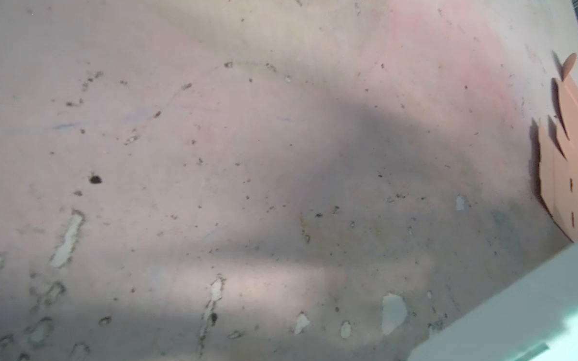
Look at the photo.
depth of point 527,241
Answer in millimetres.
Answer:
roughly 247 millimetres
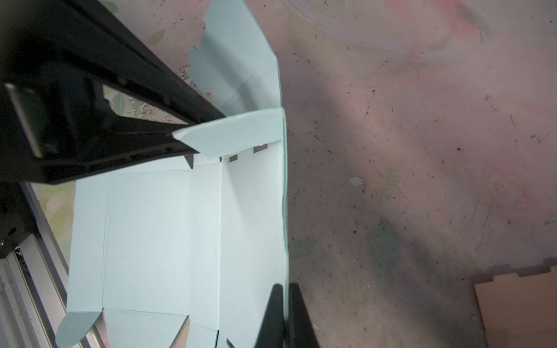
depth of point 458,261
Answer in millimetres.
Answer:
roughly 181 millimetres
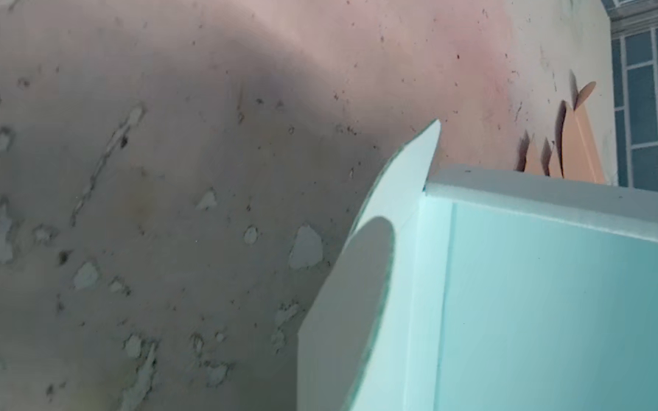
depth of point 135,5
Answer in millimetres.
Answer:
roughly 157 millimetres
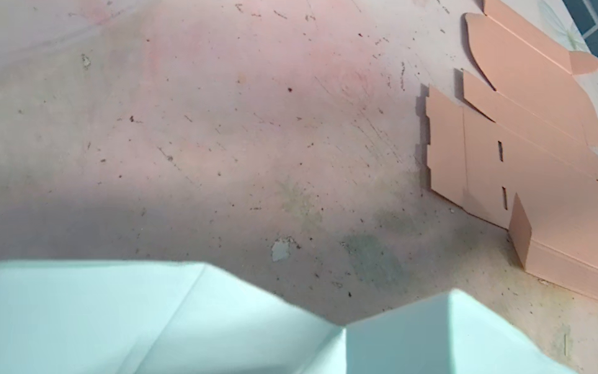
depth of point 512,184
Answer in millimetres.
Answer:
roughly 353 millimetres
